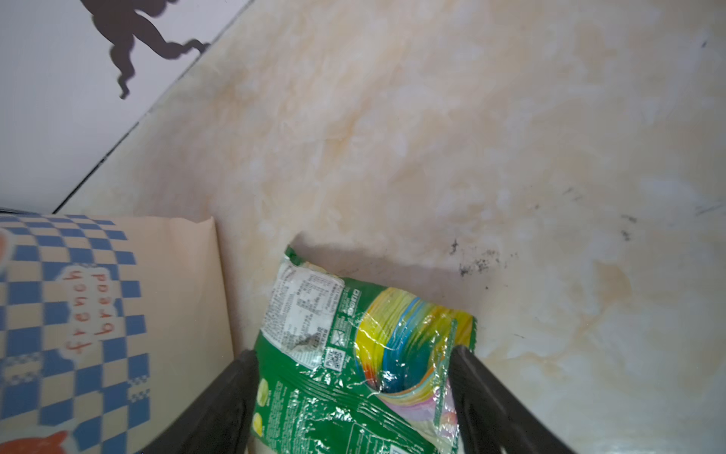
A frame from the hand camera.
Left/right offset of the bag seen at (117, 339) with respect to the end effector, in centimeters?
Around 14.7 cm to the left.
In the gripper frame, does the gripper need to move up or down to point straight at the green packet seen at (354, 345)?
In gripper coordinates, pointing straight at the green packet seen at (354, 345) requires the gripper to move down.
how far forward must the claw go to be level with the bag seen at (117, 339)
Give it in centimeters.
4.5 cm or so.
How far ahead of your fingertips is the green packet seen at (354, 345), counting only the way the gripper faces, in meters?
The green packet seen at (354, 345) is 0.043 m ahead.
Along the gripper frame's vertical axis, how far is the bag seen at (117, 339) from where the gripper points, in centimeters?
The TCP, moving up or down in gripper coordinates to center on the bag seen at (117, 339), needs to go 4.5 cm down.
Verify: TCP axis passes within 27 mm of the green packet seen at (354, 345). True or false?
false
